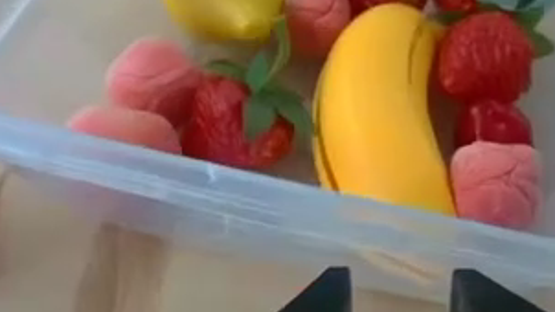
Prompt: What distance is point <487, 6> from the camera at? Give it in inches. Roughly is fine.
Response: 8

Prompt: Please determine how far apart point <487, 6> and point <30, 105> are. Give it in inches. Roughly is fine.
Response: 6

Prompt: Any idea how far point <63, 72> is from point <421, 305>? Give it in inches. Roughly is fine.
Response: 6

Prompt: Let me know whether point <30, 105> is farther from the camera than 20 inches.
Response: no

